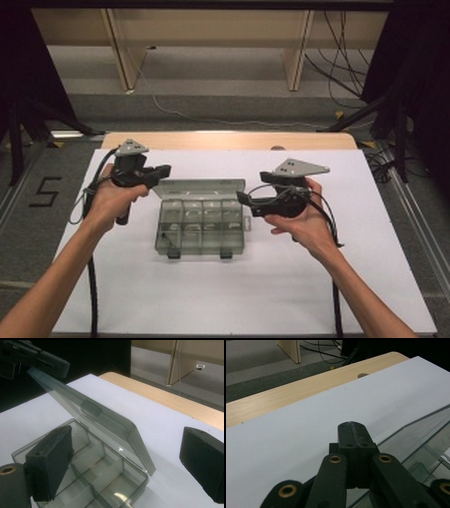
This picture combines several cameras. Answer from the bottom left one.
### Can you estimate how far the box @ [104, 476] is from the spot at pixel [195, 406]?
33.8 cm

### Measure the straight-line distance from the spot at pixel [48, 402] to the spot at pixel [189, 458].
43.9 cm

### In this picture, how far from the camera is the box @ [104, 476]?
22.1 cm

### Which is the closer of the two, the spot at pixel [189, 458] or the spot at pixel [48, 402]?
the spot at pixel [189, 458]

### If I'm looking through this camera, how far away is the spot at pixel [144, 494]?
23.3 cm

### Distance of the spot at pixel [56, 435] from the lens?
8.3 cm

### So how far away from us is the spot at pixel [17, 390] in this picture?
71.7 cm

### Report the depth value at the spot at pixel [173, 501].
22.2 cm

